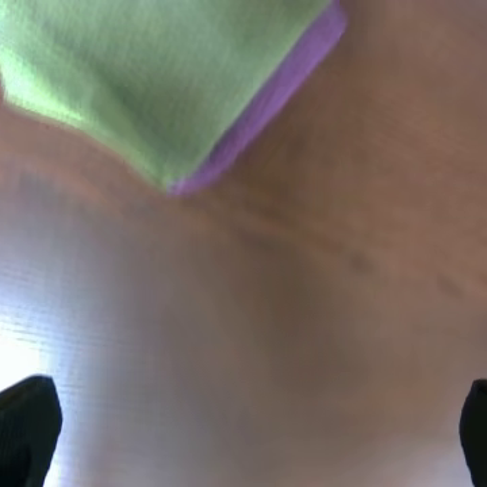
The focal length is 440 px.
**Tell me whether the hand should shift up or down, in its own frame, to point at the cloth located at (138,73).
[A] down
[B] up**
[B]

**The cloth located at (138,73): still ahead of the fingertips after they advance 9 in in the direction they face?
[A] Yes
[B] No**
[B]

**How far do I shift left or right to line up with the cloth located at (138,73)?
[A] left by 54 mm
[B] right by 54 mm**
[A]

